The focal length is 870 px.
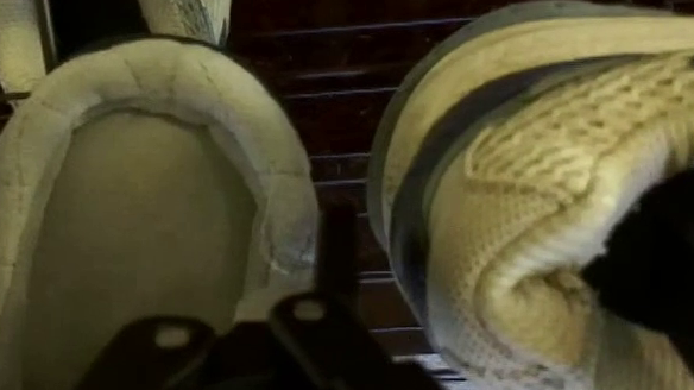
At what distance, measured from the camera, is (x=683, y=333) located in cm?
15.1

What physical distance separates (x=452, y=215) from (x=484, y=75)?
0.035 meters

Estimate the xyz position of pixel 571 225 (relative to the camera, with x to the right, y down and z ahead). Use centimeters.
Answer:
(3.6, 0.5, 14.1)

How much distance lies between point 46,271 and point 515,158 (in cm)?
13.0

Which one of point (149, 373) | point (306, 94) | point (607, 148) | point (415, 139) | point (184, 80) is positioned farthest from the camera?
point (306, 94)

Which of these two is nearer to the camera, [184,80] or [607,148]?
[607,148]

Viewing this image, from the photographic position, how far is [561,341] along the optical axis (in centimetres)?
14.8

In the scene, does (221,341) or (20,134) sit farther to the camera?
(20,134)

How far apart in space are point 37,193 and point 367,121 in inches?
14.38

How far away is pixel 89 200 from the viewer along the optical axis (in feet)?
0.713

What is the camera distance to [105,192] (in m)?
0.217

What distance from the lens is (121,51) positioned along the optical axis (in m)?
0.205

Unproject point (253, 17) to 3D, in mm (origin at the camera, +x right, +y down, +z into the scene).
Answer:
(-59, -113, 550)

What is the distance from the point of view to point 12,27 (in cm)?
32.5

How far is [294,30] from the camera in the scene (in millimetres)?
550

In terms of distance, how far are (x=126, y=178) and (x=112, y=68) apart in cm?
2.9

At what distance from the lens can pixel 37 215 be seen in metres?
0.213

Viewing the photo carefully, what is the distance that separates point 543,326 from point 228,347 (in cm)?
5.5

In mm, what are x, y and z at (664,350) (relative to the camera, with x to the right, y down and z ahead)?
(59, 29, 162)

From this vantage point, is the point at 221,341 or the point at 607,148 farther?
the point at 607,148

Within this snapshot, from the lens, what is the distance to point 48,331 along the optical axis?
22.4 cm

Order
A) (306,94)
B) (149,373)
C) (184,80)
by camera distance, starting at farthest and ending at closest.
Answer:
(306,94)
(184,80)
(149,373)
